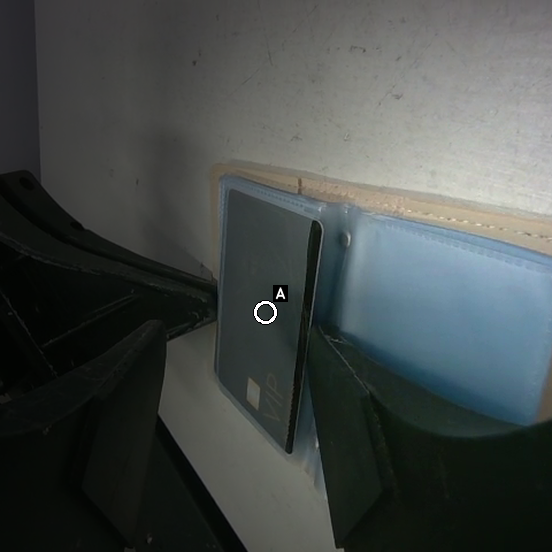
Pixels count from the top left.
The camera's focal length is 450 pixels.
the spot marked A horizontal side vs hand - Right
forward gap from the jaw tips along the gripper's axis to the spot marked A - 0.013m
